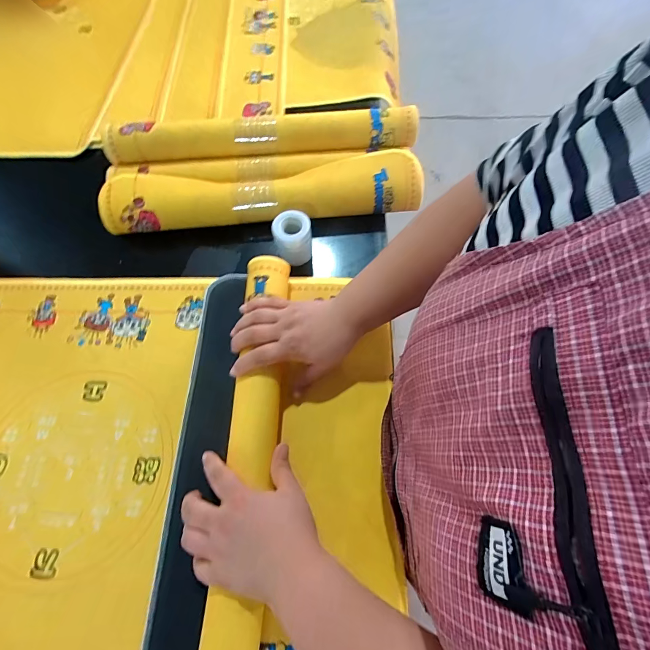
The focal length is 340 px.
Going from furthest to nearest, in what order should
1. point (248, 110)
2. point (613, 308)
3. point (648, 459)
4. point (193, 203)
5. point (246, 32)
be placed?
point (246, 32)
point (248, 110)
point (193, 203)
point (613, 308)
point (648, 459)

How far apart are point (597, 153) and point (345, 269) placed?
15.34 inches

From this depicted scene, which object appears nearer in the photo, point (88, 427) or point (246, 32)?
point (88, 427)

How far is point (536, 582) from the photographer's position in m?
0.15

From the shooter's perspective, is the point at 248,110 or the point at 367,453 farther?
the point at 248,110

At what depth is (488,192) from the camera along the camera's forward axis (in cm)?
32.7

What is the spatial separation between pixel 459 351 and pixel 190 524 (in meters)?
0.30

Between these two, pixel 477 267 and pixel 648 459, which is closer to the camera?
pixel 648 459

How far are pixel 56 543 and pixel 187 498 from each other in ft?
0.60

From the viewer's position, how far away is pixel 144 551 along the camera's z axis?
1.236 feet

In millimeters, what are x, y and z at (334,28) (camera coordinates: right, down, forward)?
(22, -707, 803)

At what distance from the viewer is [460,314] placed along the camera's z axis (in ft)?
0.76

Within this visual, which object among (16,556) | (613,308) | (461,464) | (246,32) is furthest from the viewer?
(246,32)

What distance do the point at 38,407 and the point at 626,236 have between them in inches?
24.19

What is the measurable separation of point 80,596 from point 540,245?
0.55 meters

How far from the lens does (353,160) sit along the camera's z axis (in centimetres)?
54.2

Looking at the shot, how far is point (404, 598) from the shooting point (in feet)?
1.16

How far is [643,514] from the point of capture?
5.20 inches

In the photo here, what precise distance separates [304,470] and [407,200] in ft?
1.42

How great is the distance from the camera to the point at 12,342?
0.48 m

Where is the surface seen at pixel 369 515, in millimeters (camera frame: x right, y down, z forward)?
(52, 226, 399)

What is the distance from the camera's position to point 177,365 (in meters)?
0.47

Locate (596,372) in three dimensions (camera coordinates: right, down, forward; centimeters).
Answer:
(12.5, 2.2, 15.4)
